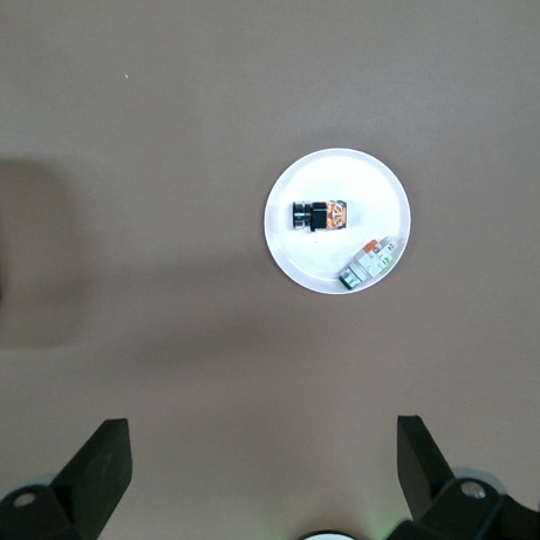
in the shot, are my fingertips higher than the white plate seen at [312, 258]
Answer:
No
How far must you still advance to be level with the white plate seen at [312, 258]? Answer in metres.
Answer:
Around 0.437 m
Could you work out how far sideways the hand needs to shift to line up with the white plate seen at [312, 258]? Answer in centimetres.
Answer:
Right: 4.0 cm
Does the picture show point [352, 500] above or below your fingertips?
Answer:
Below
